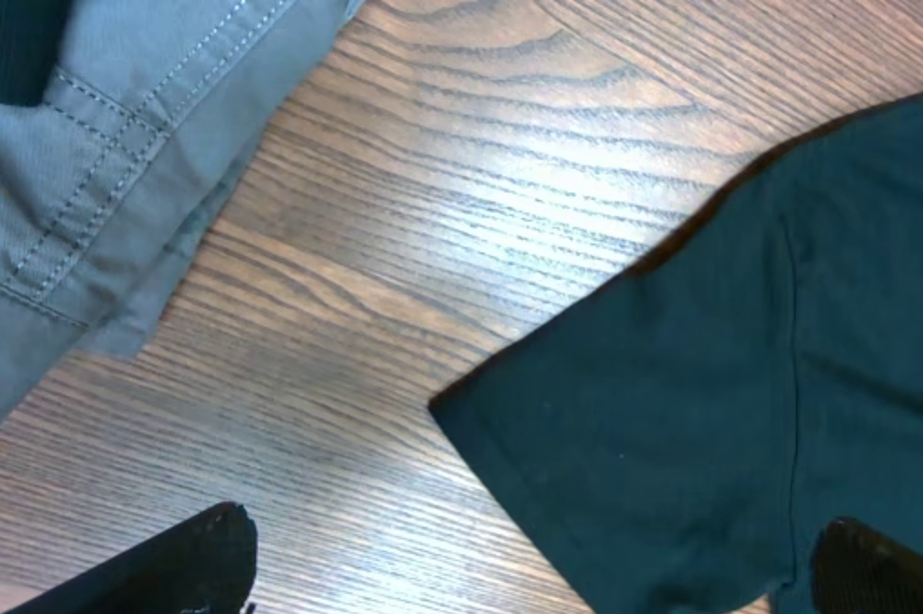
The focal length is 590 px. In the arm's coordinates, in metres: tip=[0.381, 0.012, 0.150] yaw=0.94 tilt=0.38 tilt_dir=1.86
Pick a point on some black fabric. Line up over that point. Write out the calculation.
Black fabric: pixel (17, 69)
Where the gripper would land: (447, 351)
Error right in the image ≈ -0.110 m
Error up in the image ≈ 0.087 m
Image right, in the arm's axes = (cos(yaw), sin(yaw)) = (cos(0.94), sin(0.94)) = (0.590, 0.808)
Image up, in the arm's axes = (-sin(yaw), cos(yaw)) = (-0.808, 0.590)
Move = error right × image right + error up × image up = -0.110 × (0.590, 0.808) + 0.087 × (-0.808, 0.590) = (-0.135, -0.038) m
New position = tip + move = (0.381, 0.012) + (-0.135, -0.038) = (0.246, -0.026) m
Length of the move = √((-0.135)² + (-0.038)²) = 0.140 m
Lined up already (within 0.02 m)? 0.140 ≥ 0.02, so no
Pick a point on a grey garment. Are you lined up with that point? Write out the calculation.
Grey garment: pixel (97, 175)
Where the gripper would land: (447, 351)
Error right in the image ≈ -0.100 m
Error up in the image ≈ 0.063 m
Image right, in the arm's axes = (cos(yaw), sin(yaw)) = (cos(0.94), sin(0.94)) = (0.590, 0.808)
Image up, in the arm's axes = (-sin(yaw), cos(yaw)) = (-0.808, 0.590)
Move = error right × image right + error up × image up = -0.100 × (0.590, 0.808) + 0.063 × (-0.808, 0.590) = (-0.110, -0.044) m
New position = tip + move = (0.381, 0.012) + (-0.110, -0.044) = (0.271, -0.032) m
Length of the move = √((-0.110)² + (-0.044)²) = 0.118 m
Lined up (within 0.02 m)? 0.118 ≥ 0.02, so no
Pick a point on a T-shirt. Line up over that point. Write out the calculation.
T-shirt: pixel (853, 364)
Where the gripper would land: (447, 351)
Error right in the image ≈ 0.200 m
Error up in the image ≈ -0.013 m
Image right, in the arm's axes = (cos(yaw), sin(yaw)) = (cos(0.94), sin(0.94)) = (0.590, 0.808)
Image up, in the arm's axes = (-sin(yaw), cos(yaw)) = (-0.808, 0.590)
Move = error right × image right + error up × image up = 0.200 × (0.590, 0.808) + (-0.013) × (-0.808, 0.590) = (0.129, 0.154) m
New position = tip + move = (0.381, 0.012) + (0.129, 0.154) = (0.510, 0.166) m
Length of the move = √(0.129² + 0.154²) = 0.201 m
Lined up already (within 0.02 m)? 0.201 ≥ 0.02, so no
